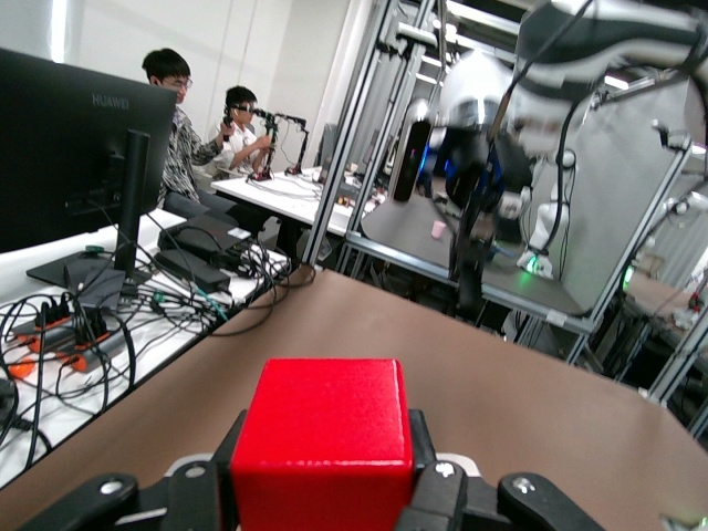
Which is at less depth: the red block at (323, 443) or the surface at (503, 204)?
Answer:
the red block at (323, 443)
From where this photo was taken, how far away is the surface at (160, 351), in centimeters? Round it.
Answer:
78 cm
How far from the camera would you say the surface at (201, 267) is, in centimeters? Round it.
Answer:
110 cm
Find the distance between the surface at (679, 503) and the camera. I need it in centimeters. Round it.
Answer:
86 cm
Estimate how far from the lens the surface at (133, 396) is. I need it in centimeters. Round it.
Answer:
66 cm
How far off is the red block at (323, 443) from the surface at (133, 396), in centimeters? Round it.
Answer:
65 cm
